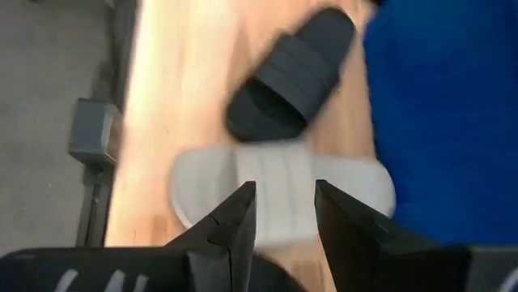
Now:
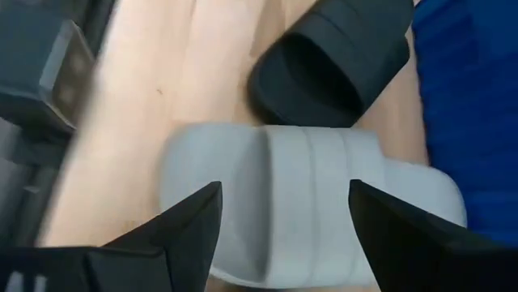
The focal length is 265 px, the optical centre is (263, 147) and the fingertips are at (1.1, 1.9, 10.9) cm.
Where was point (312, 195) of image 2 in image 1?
[265, 190]
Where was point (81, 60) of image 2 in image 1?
[117, 122]
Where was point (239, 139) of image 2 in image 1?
[217, 158]
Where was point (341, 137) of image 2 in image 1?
[283, 150]
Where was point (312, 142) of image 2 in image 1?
[264, 156]
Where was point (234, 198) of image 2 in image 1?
[218, 196]
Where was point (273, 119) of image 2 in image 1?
[244, 138]
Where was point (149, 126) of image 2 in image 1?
[161, 154]
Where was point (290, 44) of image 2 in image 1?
[253, 84]
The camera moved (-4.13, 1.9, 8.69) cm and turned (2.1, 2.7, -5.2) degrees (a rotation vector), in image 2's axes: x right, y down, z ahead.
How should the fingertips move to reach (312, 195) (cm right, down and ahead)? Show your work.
In image 1: (265, 190)
Lens distortion: small
Without the rotation = (265, 190) rotated by (-2.1, -2.7, 5.2) degrees = (248, 200)
Disparity in x = 248 − 312 = -64 px
Pixels from centre = 248 − 263 = -15 px
Depth = (focal length × move right − pixels from centre × move ahead) ÷ disparity = (265 × (-4.13) − (-15) × 8.69) ÷ (-64) = (-1094.45 − (-130.35)) ÷ (-64) = -964.1 ÷ (-64) = 15.1 cm
Right of the camera = (x − centre x) × depth ÷ focal length = (312 − 263) × 15.1 ÷ 265 = 2.8 cm
Down from the camera = (y − centre y) × depth ÷ focal length = (195 − 147) × 15.1 ÷ 265 = 2.7 cm
From the fingertips = (right, down, depth) − fingertips = (2.8, 2.7, 15.1) − (1.1, 1.9, 10.9) = (1.7, 0.8, 4.2) cm
Would the fingertips close on that exact spot? no
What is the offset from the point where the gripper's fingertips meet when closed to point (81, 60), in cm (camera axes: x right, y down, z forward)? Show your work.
In image 1: (117, 122)
Lens distortion: small
Without the rotation = (117, 122) rotated by (-2.1, -2.7, 5.2) degrees = (103, 117)
Disparity in y = 117 − 60 = 57 px
Pixels from centre = 117 − 147 = -30 px
Depth = (focal length × move down − pixels from centre × move ahead) ÷ disparity = (265 × 1.9 − (-30) × 8.69) ÷ 57 = (503.5 − (-260.7)) ÷ 57 = 764.2 ÷ 57 = 13.4 cm
Right of the camera ≈ -9.4 cm
Down from the camera ≈ -4.5 cm
From the fingertips = (right, down, depth) − fingertips = (-9.4, -4.5, 13.4) − (1.1, 1.9, 10.9) = (-10.5, -6.4, 2.5) cm
Would the fingertips close on that exact spot? no
